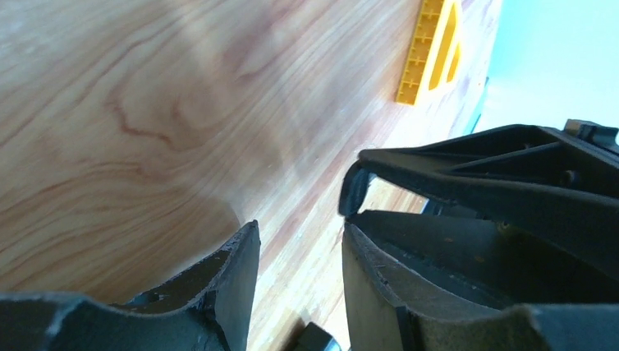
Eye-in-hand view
Checking the spot at pixel (437, 160) against the spot at pixel (355, 297), the farther from the camera turns out to be the spot at pixel (437, 160).
The distance from the camera to the spot at pixel (135, 220) is 4.1 inches.
As far as I can tell, the spot at pixel (493, 279) is 5.4 inches from the camera.
Of the spot at pixel (410, 169) and the spot at pixel (570, 31), the camera is closer to the spot at pixel (410, 169).
The spot at pixel (535, 202) is at a depth of 4.5 inches.
Between the spot at pixel (570, 31) and the spot at pixel (437, 160), the distance is 23.7 inches.
